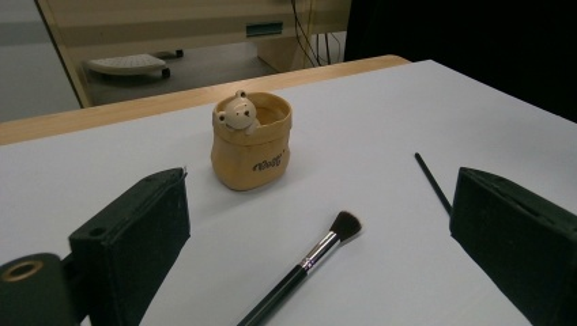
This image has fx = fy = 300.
- I'd like the distance from the camera to the cup located at [251, 141]. Measure in cm. Leave out the unit.
= 27.3
- How far does the point at [17, 242] lie from the point of view of this shot, in cm? Leave out the unit.
= 24.6
- Give the 3D distance separating the cup located at [251, 141] and the makeup brush located at [304, 266]. Measure in cm. Leave out the unit.
= 11.9
- Give the depth of the makeup brush located at [304, 266] relative to the camera. Measure in cm. Leave out the unit.
= 24.0
- In this image, which is closer: the point at [200, 117] or the point at [219, 44]?
= point at [200, 117]
- Depth of the point at [267, 69] from the viewer, in cm? Leave out the unit.
= 206.9
- Camera distance of the point at [306, 94], in cm? Leave out the unit.
= 49.7
- What is the distance between the point at [219, 44] and the point at [316, 52], measured point to point, in cm? Leave out the unit.
= 70.9
